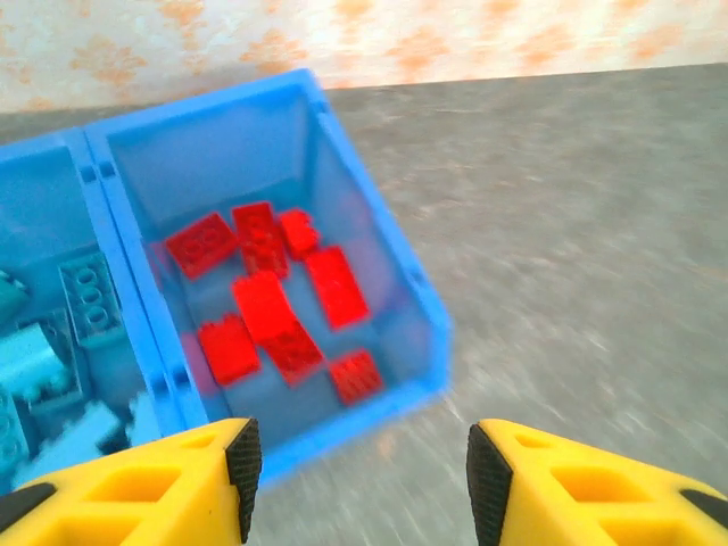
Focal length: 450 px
Assuming the gripper stays put, which way should the blue bin at <180, 162> be moved to align with it? Answer left or right.

right

Would the red two-by-four brick at <225, 341> be close enough for the gripper fingertips to reach if they can move at most 36 cm in a straight line?

Yes.

In which horizontal direction must the red lego at <206, 243> be translated to be centred in the frame?

right

Picture-wise, does getting the red lego at <206, 243> to the red two-by-four brick at <225, 341> require moving it down or up?

down

In the frame, which way do you look from the red two-by-four brick at <225, 341> to find the blue bin at <180, 162>: down or up?

up

